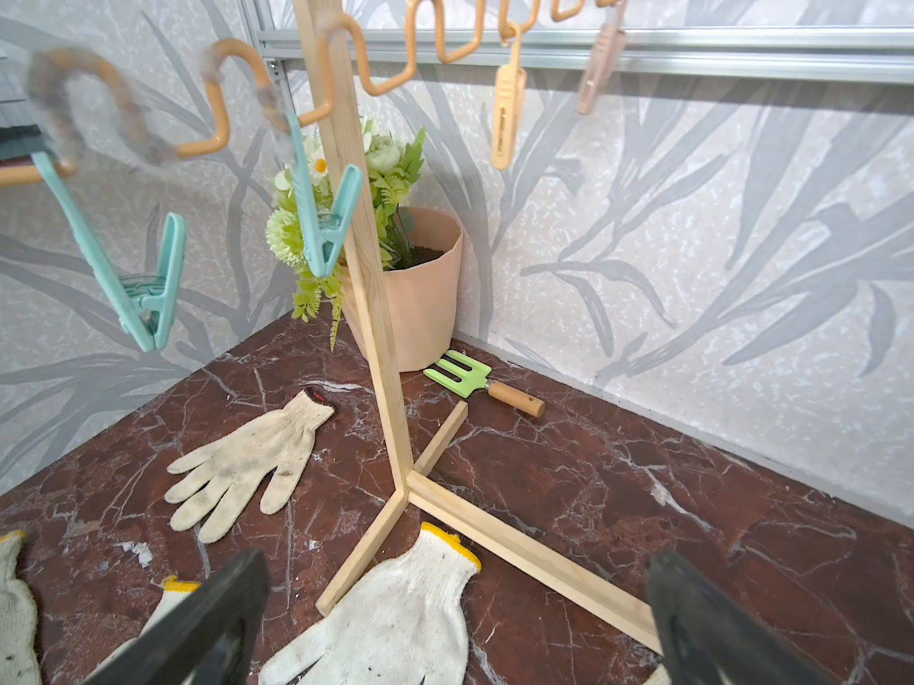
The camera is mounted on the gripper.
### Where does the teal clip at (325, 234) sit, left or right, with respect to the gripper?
To bring the tool in line with the teal clip at (325, 234), nudge it left.

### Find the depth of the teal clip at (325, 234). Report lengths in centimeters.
The distance between the lens and the teal clip at (325, 234) is 18.0 cm.

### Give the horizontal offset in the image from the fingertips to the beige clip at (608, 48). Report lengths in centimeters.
Compared with the fingertips, the beige clip at (608, 48) sits off to the side by 13.3 cm right.

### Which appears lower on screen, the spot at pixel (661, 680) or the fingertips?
In the photo, the spot at pixel (661, 680) appears lower than the fingertips.

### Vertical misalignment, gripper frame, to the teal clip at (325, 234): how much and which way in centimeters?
The tool-frame vertical offset from the gripper line to the teal clip at (325, 234) comes out to 5.0 cm up.

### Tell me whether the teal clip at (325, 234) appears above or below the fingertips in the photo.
The teal clip at (325, 234) appears above the fingertips in the photo.

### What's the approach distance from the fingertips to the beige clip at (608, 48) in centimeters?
The gripper's remaining advance to be level with the beige clip at (608, 48) is 34.9 cm.

